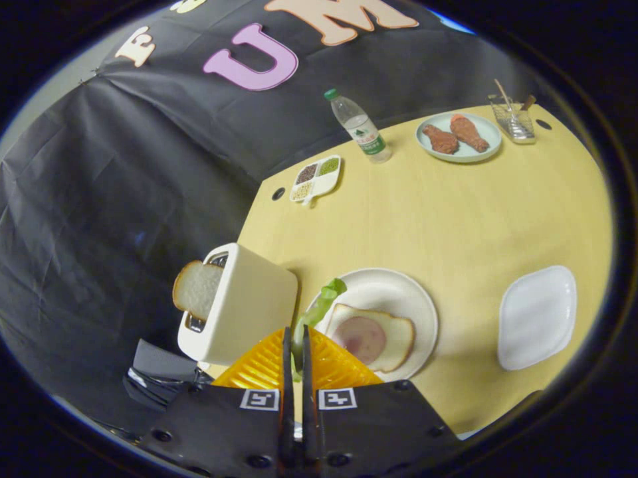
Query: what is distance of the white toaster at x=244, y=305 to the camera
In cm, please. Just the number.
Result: 29.6
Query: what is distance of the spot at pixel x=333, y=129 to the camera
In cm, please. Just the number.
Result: 72.8
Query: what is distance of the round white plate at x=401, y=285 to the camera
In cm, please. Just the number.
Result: 29.1
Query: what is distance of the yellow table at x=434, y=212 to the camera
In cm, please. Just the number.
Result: 34.0
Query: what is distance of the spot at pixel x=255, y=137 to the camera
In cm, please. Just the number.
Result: 77.4
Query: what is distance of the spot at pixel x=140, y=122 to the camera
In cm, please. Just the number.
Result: 54.5
